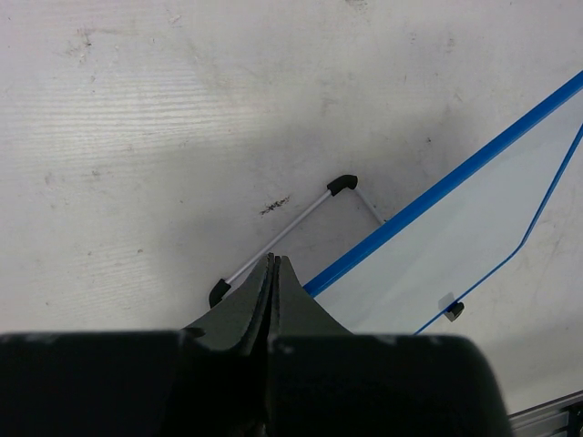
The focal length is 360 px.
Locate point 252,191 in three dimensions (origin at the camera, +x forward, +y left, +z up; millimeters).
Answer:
(282, 29, 24)

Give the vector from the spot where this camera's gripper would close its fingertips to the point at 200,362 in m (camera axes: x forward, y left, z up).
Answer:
(-0.110, 0.005, 0.002)

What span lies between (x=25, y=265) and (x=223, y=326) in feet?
0.801

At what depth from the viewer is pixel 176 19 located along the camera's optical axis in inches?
9.57

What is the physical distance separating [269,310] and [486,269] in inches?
12.31

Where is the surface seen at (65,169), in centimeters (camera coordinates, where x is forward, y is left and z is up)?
(24.4, 15.5, 3.6)

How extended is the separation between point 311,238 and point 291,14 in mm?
173

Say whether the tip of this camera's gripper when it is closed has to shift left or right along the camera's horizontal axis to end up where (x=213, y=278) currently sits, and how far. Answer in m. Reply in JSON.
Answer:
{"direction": "left", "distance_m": 0.056}

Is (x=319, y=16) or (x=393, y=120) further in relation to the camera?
(x=393, y=120)

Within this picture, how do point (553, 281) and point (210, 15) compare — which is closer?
point (210, 15)

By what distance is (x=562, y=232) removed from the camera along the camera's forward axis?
0.377 metres

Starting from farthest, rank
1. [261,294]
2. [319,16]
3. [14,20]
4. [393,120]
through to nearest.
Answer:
1. [393,120]
2. [319,16]
3. [14,20]
4. [261,294]

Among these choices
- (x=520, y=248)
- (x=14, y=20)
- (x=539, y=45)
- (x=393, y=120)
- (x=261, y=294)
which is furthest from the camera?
(x=520, y=248)

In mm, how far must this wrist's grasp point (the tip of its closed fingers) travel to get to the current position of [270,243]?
144

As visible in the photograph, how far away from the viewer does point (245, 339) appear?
68mm

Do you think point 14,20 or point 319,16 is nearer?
point 14,20

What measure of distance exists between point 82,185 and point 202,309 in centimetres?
12.9

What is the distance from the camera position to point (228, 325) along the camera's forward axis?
78mm

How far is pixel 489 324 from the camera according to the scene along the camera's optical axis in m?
0.377

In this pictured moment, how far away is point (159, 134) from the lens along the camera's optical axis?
0.839 ft

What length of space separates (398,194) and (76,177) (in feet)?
0.835

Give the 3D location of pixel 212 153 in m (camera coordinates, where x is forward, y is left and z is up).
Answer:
(0.268, 0.058, 0.052)

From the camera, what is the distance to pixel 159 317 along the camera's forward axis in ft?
0.927

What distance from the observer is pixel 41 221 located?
0.811 ft

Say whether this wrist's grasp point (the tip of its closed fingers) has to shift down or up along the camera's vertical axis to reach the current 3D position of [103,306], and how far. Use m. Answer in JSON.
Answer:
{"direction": "down", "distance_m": 0.046}

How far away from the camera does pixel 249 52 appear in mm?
260

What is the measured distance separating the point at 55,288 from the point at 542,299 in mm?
470
